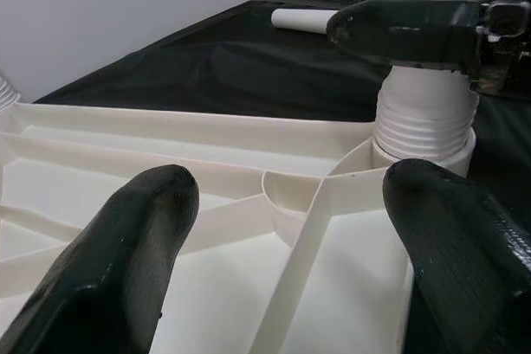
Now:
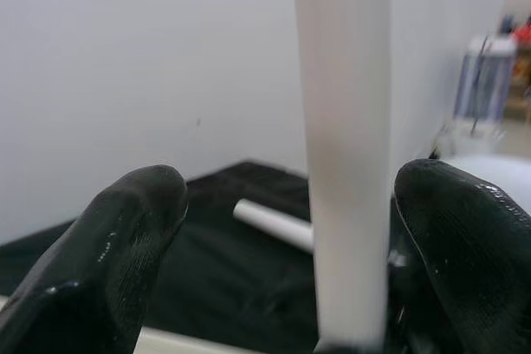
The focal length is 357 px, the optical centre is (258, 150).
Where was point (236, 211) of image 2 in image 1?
[273, 19]
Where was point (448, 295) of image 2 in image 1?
on the gripper
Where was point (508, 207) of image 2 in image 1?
on the gripper
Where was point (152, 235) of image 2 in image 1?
on the gripper
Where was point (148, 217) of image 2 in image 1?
on the gripper
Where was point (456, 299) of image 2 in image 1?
on the gripper
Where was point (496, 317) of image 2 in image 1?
on the gripper
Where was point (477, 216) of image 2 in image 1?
on the gripper
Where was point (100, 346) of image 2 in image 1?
on the gripper
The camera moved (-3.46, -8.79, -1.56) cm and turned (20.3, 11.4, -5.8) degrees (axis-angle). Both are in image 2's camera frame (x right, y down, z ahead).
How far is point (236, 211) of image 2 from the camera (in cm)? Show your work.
In image 1: (273, 19)
Lens distortion: small
Corrected for the turn = (273, 19) rotated by (-20.3, -11.4, 5.8) degrees = (208, 149)
Disparity in y = 149 − 211 = -62 px
Pixels from centre = 149 − 150 = -1 px
Depth = (focal length × move down − pixels from centre × move ahead) / disparity = (357 × (-8.79) − (-1) × (-1.56)) / (-62) = (-3138.03 − 1.56) / (-62) = -3139.59 / (-62) = 50.6 cm
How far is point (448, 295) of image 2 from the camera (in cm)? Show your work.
In image 1: it moves with the camera, so can't triangulate
Depth by eye ≈ 7.6 cm
